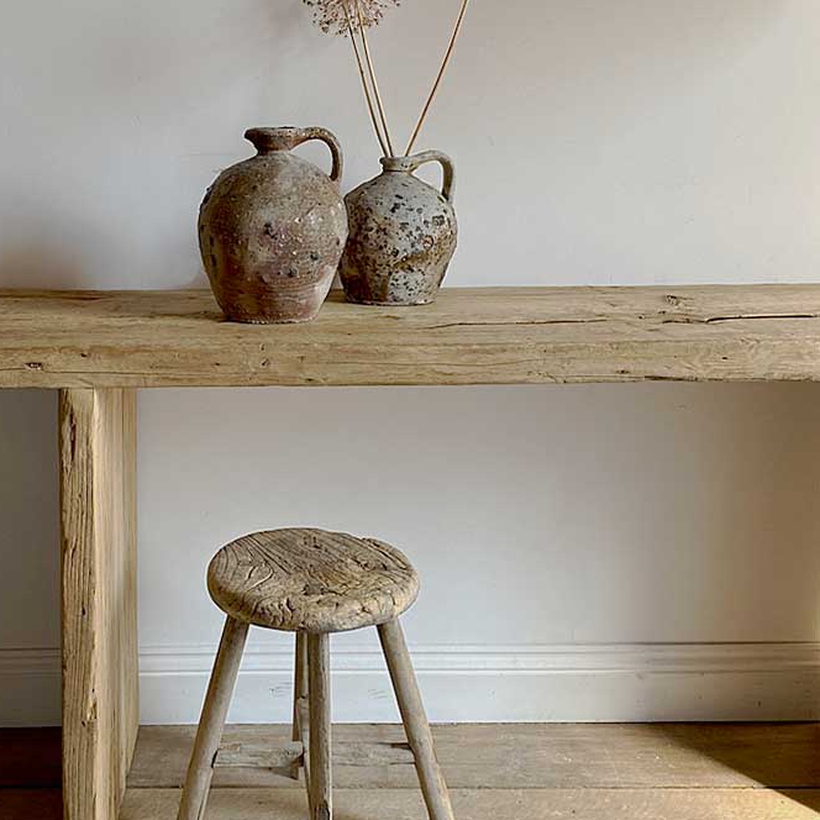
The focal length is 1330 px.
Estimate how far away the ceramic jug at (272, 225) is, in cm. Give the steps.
Edges: (272, 126), (272, 324)
Actual span ≈ 26.4 cm
Apparent span = 324 - 126 = 198 px
Distance = focal length * actual span / apparent span = 1330 * 26.4 / 198 = 177.3 cm
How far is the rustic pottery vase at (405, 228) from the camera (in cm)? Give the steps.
Edges: (398, 156), (398, 306)
Actual span ≈ 21.7 cm
Apparent span = 306 - 156 = 150 px
Distance = focal length * actual span / apparent span = 1330 * 21.7 / 150 = 192.4 cm
